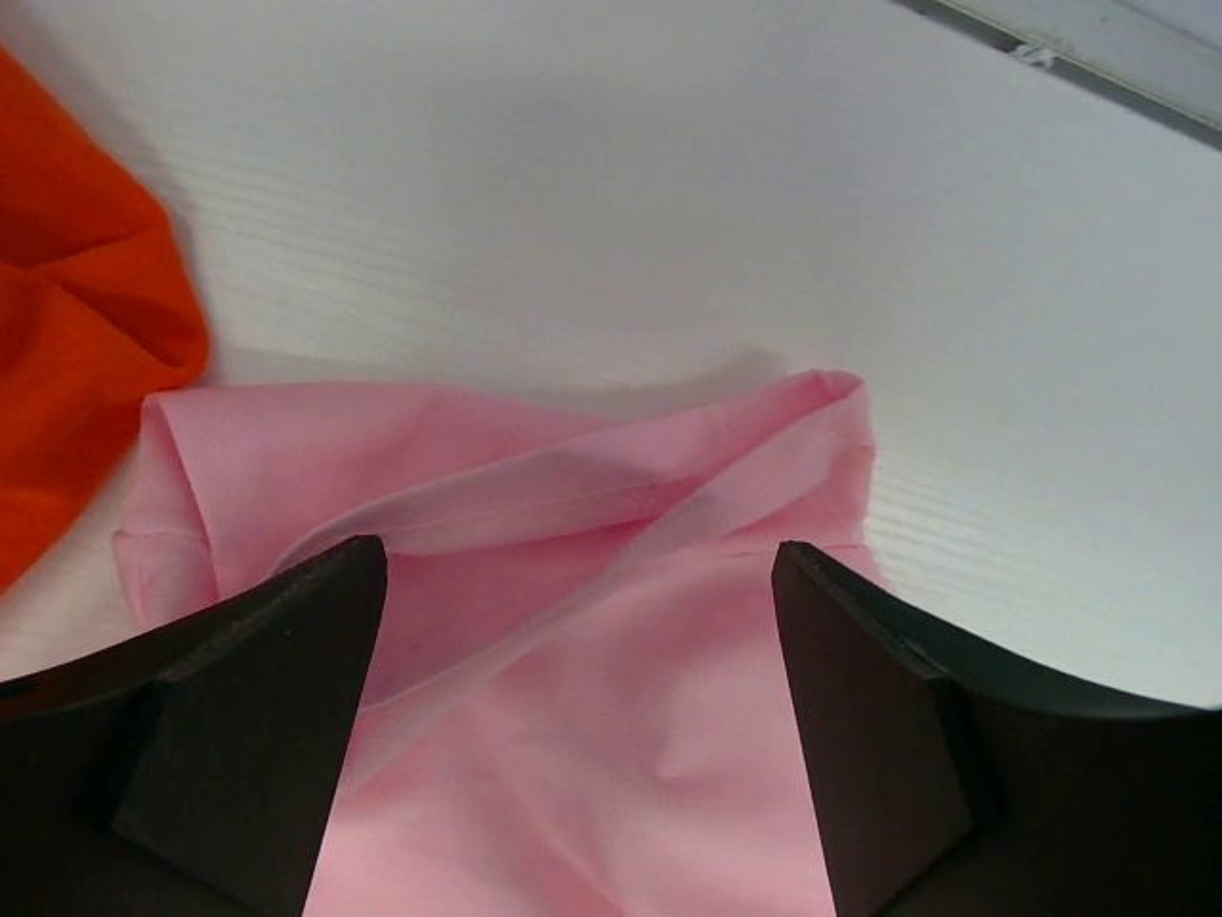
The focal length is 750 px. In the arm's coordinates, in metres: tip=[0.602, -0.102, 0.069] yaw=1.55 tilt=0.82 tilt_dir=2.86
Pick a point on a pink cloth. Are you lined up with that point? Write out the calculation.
Pink cloth: at (575, 740)
Where the gripper would land if lowered vertically: (548, 529)
Error right in the picture: about 0.009 m
Error up in the picture: about -0.058 m
Picture right, in the arm's axes = (cos(yaw), sin(yaw)) = (cos(1.55), sin(1.55)) = (0.021, 1.000)
Picture up, in the arm's axes = (-sin(yaw), cos(yaw)) = (-1.000, 0.021)
Move = error right * picture right + error up * picture up = 0.009 * (0.021, 1.000) + (-0.058) * (-1.000, 0.021) = (0.058, 0.008) m
New position = tip + move = (0.602, -0.102) + (0.058, 0.008) = (0.660, -0.094) m
Distance to move = sqrt(0.058^2 + 0.008^2) = 0.059 m
Lined up (within 0.02 m)? 0.059 >= 0.02, so no
